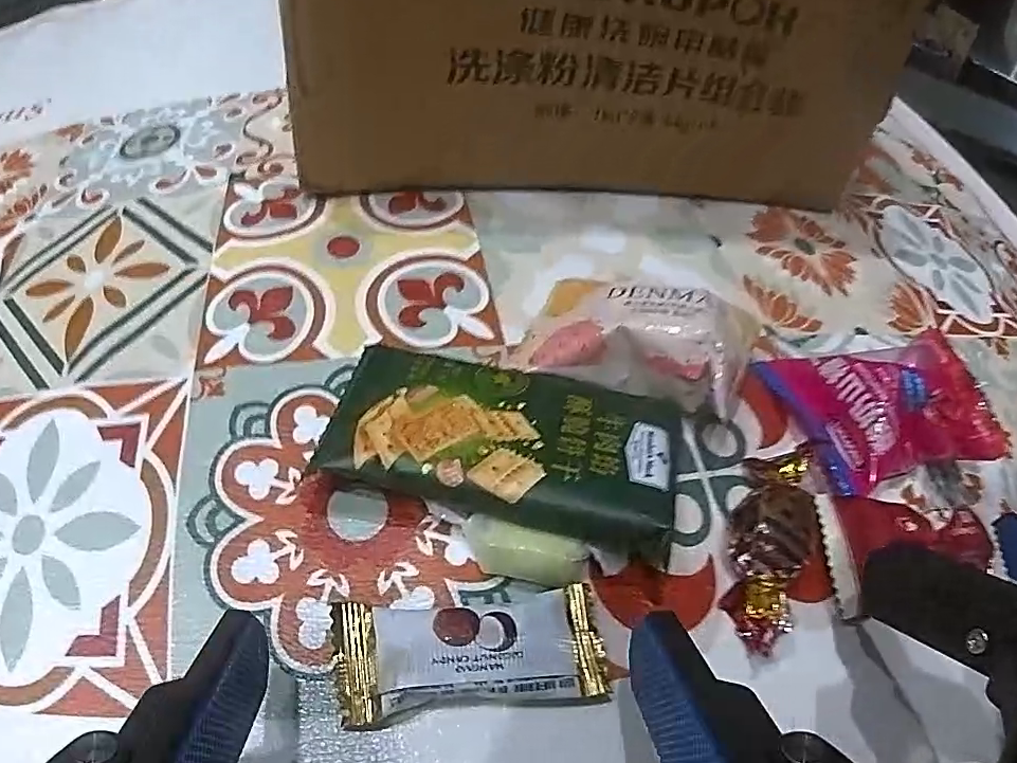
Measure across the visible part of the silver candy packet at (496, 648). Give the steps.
Real span: about 5.7 cm
Edges: (333, 669), (598, 636)
Apparent span = sqrt((598 - 333)^2 + (669 - 636)^2) = 267 px
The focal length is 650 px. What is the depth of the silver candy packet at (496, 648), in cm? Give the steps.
Distance from the camera = focal length * real span / apparent span = 650 * 5.7 / 267 = 13.9 cm
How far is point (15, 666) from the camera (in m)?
0.128
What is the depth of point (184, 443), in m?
0.164
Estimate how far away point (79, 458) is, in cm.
16.0
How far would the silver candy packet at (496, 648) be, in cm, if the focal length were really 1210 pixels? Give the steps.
Distance from the camera = focal length * real span / apparent span = 1210 * 5.7 / 267 = 25.8 cm
